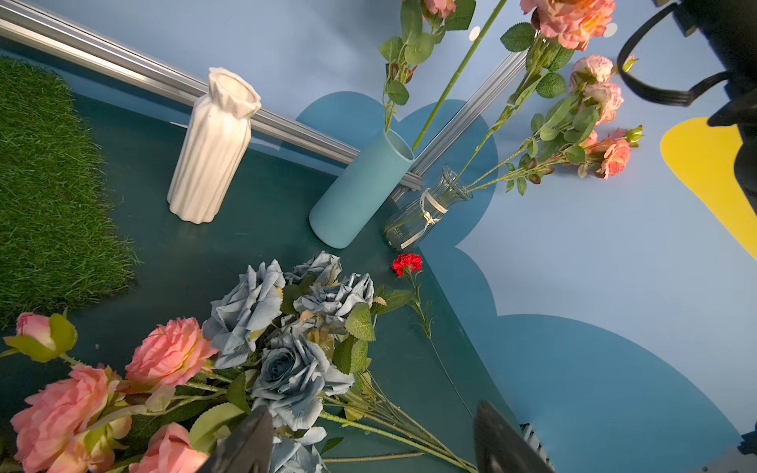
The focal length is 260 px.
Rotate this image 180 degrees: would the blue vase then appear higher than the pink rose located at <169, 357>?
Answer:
no
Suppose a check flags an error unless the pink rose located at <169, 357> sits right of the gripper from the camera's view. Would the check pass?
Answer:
no
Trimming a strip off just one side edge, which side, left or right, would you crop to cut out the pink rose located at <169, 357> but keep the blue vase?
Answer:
left
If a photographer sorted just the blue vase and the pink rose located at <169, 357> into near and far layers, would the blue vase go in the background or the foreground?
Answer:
the background
